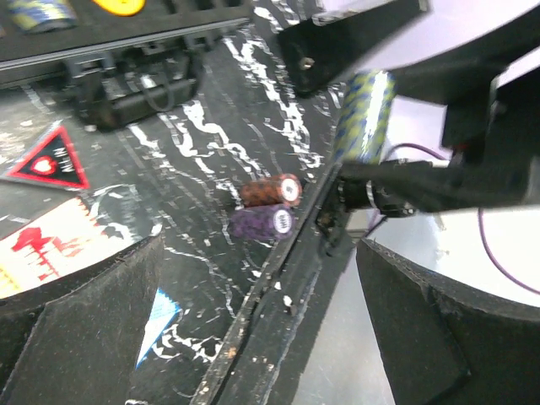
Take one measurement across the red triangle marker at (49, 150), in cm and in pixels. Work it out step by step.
True size ≈ 4.9 cm
Edge pixels: (45, 185), (53, 127)
Apparent size = √((53 - 45)² + (185 - 127)²) = 59 px
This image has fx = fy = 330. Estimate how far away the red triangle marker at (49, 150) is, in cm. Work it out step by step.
Distance from the camera = focal length · true size / apparent size = 330 · 4.9 / 59 = 27.4 cm
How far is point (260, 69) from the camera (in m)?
0.471
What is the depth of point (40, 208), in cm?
26.6
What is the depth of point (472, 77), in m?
0.225
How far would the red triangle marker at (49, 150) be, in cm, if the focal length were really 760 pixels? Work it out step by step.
Distance from the camera = focal length · true size / apparent size = 760 · 4.9 / 59 = 63.1 cm
